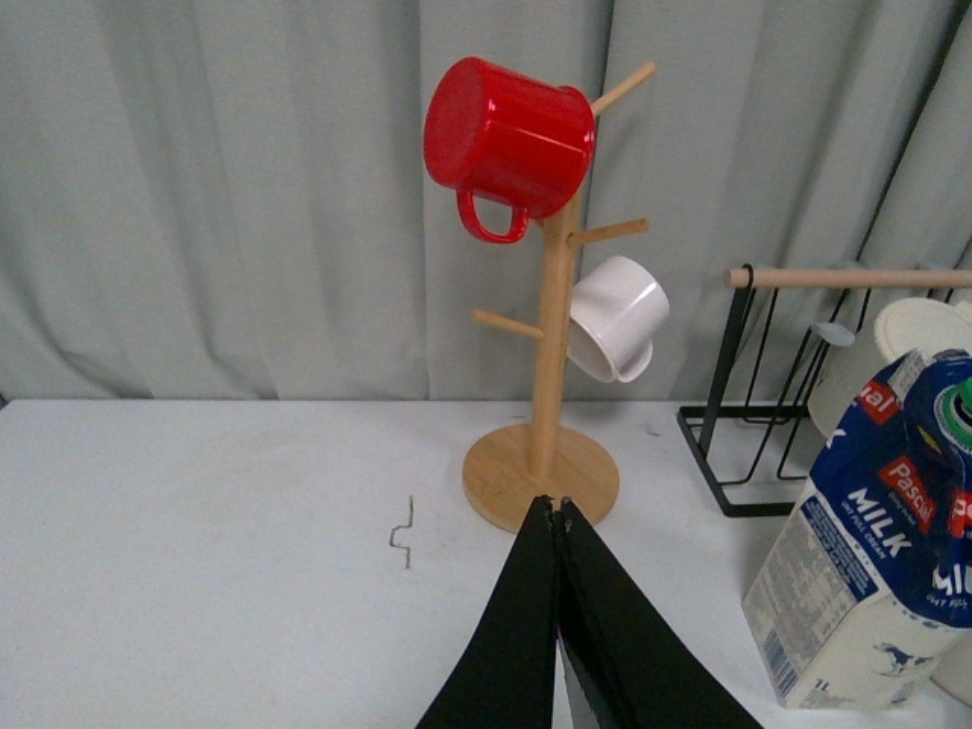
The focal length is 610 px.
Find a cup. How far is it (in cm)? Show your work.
Pixel: (508, 140)
Opposite edges: (477, 238), (527, 78)
Apparent size = sqrt((527 - 477)^2 + (238 - 78)^2) = 168 px
Actual size ≈ 8.4 cm
Depth = focal length * actual size / apparent size = 610 * 8.4 / 168 = 30.5 cm
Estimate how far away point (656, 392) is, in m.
0.588
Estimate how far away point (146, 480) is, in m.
0.491
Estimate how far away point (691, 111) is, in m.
0.413
